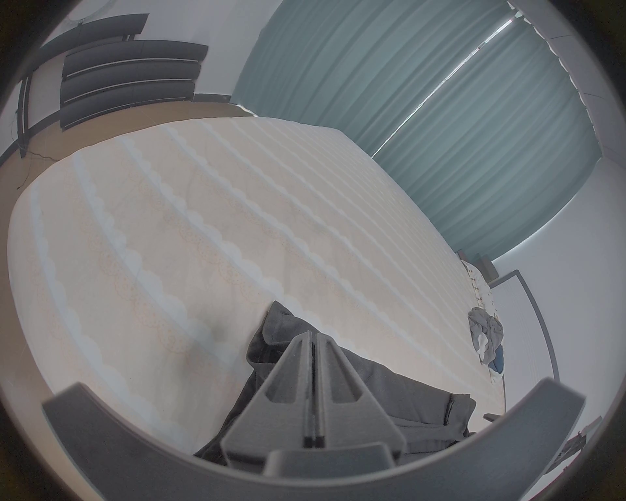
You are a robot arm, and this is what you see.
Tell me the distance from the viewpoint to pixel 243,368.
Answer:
approx. 4.6 inches
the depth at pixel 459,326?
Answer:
approx. 16.9 inches
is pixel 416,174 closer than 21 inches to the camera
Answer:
no
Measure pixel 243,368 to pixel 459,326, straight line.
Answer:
approx. 25.9 inches
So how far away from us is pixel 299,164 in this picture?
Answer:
approx. 14.6 inches
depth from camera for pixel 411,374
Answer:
approx. 8.4 inches
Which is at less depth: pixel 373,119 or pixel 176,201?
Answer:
pixel 176,201
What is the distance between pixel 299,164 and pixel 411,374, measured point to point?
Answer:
approx. 18.8 inches
